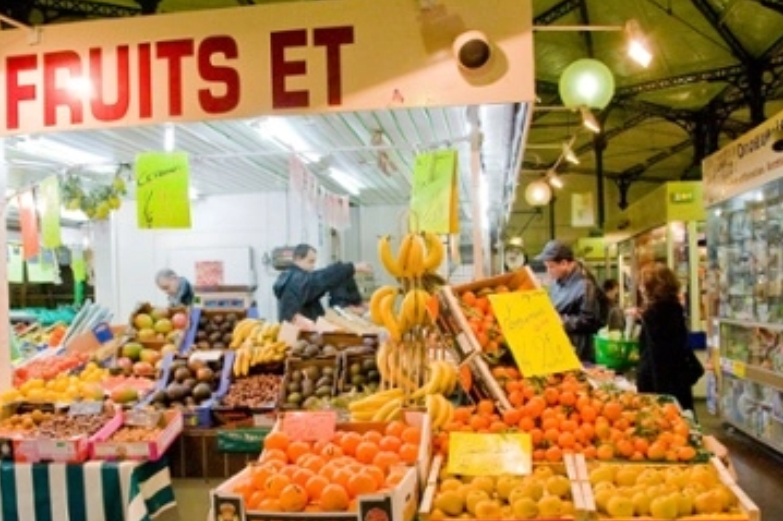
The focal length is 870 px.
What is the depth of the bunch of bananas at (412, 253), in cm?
439.8
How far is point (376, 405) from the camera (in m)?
4.141
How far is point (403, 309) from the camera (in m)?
4.393
